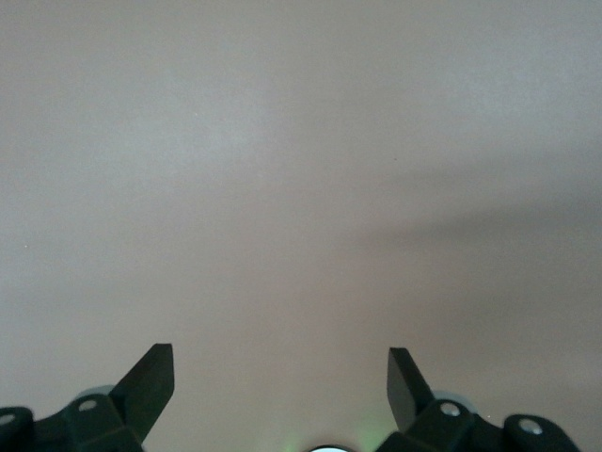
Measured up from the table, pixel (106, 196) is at 0.000 metres.
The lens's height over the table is 0.589 metres.
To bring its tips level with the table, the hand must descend 0.442 metres.
